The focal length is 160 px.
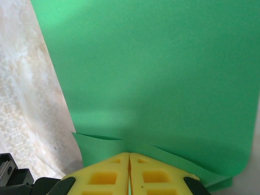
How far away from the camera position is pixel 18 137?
0.255 meters

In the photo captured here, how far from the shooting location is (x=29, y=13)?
0.123 m

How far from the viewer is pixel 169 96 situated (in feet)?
0.221

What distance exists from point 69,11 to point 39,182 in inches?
4.49

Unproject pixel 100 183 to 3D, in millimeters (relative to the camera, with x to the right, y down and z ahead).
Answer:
(-13, 39, 71)

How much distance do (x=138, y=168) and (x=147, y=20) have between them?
62 mm

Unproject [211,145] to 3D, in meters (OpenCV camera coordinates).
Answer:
(0.032, 0.019, 0.061)

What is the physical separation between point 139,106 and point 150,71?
1.9 centimetres

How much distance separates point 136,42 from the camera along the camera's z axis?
70 millimetres

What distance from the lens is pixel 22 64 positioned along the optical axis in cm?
15.9

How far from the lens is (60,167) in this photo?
169 mm

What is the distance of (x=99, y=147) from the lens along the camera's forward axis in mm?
109

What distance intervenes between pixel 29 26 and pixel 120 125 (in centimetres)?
11.2

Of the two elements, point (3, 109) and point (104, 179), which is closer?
point (104, 179)

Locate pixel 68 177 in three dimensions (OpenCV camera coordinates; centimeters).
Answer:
(-2.4, 3.2, 6.2)

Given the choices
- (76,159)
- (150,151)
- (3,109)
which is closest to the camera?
(150,151)

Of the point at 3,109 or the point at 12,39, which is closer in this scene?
the point at 12,39

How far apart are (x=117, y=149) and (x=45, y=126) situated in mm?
105

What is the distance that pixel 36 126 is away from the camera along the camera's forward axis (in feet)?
0.597

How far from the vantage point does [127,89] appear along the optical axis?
81 mm

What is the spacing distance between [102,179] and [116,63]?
0.055 meters

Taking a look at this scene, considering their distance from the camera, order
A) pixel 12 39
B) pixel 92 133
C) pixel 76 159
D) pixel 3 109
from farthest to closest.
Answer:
1. pixel 3 109
2. pixel 12 39
3. pixel 76 159
4. pixel 92 133

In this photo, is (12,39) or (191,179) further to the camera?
(12,39)
